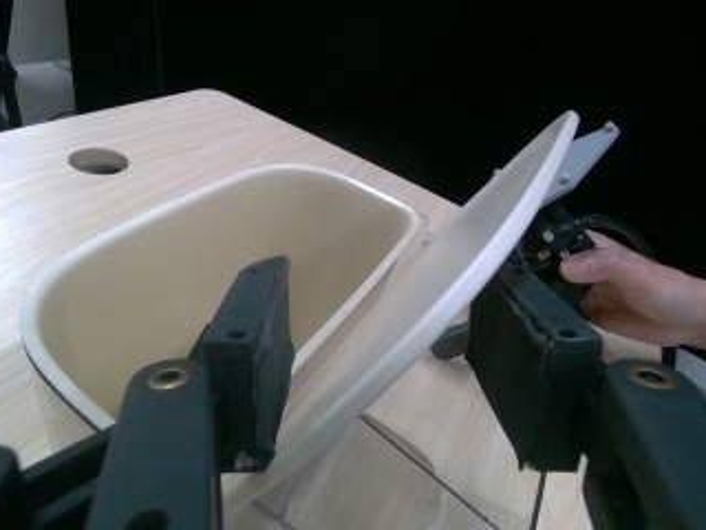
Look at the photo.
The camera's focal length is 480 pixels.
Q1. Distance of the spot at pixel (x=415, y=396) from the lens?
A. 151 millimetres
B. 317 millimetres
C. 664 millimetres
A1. B

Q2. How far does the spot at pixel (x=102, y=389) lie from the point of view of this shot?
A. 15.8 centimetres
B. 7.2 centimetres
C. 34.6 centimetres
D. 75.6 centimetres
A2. A

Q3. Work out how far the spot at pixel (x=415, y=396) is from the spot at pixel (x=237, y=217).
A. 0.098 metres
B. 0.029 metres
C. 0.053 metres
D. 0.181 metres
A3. D

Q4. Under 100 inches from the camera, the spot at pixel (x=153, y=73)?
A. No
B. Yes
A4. B

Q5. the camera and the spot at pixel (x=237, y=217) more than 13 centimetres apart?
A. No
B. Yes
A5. B

